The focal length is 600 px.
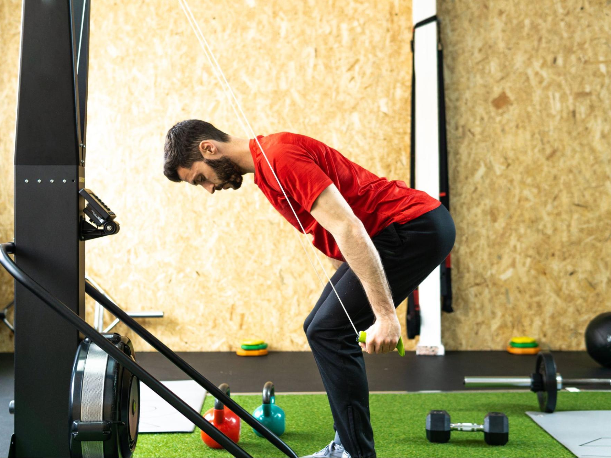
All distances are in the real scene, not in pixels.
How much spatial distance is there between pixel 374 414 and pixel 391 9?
278 centimetres

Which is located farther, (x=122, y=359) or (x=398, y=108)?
(x=398, y=108)

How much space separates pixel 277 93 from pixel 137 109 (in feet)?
3.23

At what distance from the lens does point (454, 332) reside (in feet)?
13.8

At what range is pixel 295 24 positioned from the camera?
164 inches

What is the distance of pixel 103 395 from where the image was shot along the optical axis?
1.45 m

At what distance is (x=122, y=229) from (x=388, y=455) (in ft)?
8.66

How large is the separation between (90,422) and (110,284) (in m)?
2.83

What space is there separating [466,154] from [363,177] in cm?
248

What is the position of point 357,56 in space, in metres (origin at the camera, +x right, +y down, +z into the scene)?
(0.36, -1.20, 4.17)

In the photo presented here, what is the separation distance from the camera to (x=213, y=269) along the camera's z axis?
13.7 feet

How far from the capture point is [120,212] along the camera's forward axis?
417cm

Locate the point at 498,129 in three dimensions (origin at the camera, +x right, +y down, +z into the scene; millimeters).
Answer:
(1338, -696, 4199)

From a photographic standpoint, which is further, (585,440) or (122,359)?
(585,440)

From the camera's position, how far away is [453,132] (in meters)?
4.21

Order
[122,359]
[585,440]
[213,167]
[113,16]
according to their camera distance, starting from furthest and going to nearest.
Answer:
[113,16] → [585,440] → [213,167] → [122,359]

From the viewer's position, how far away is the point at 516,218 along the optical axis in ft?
13.8

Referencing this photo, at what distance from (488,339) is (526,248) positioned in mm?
687

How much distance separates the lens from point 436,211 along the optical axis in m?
1.90

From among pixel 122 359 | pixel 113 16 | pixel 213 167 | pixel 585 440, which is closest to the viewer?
pixel 122 359

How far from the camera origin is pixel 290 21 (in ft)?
13.6

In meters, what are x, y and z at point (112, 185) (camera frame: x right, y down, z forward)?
(-1.35, -0.31, 4.14)

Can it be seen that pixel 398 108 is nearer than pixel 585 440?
No
